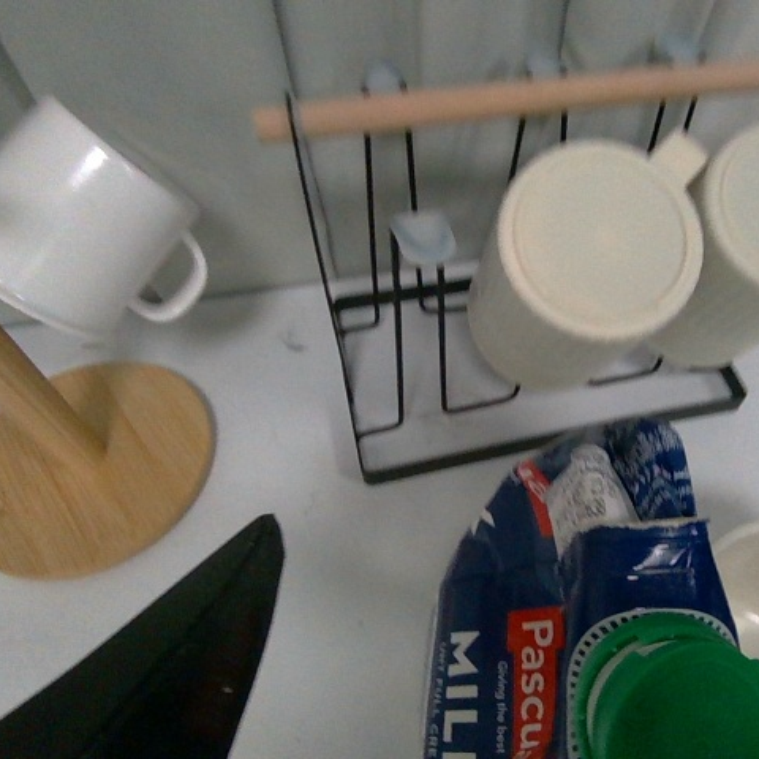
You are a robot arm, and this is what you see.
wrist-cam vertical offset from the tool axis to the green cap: Down 0.9 centimeters
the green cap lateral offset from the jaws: Right 1.9 centimeters
